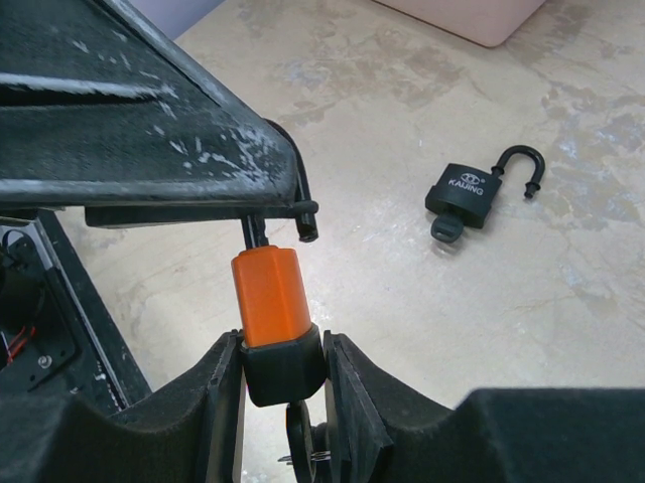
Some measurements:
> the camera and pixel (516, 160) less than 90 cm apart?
yep
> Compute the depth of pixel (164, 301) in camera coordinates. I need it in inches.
roughly 18.2 in
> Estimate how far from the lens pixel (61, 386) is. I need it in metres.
roughly 0.437 m
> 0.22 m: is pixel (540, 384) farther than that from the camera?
yep
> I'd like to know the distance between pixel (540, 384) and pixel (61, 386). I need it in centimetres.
roughly 45.5 cm
